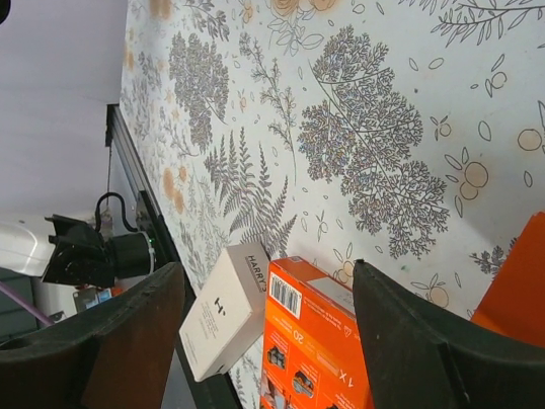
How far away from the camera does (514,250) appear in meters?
0.132

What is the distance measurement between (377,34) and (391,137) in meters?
0.052

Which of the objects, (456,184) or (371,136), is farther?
(371,136)

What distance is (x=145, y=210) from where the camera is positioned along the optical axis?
59.0cm

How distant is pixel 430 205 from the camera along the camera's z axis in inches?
7.33

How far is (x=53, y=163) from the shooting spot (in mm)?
749

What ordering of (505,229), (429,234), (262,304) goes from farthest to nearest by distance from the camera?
1. (262,304)
2. (429,234)
3. (505,229)

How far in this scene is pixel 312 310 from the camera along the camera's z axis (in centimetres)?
23.0

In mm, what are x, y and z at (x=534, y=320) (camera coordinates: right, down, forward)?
(87, 38, 129)

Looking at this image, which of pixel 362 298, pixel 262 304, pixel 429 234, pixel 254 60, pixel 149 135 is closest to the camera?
pixel 362 298

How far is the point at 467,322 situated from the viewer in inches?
3.46

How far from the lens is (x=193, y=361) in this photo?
0.384 m

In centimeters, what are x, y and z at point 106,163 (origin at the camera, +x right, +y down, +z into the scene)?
(-33.6, -8.3, 80.8)

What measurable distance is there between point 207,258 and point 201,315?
81mm

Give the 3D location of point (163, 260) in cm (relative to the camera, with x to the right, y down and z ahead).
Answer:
(-14.8, 7.7, 53.9)

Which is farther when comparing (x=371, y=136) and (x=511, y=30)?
(x=371, y=136)

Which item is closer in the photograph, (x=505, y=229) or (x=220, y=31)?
(x=505, y=229)

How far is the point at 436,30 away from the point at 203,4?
0.259 meters

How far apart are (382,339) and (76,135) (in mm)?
753

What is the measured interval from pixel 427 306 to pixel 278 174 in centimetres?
20.1

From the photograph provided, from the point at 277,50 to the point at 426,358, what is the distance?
0.244 metres

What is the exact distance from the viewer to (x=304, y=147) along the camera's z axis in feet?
0.861

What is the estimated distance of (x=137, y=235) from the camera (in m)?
0.553
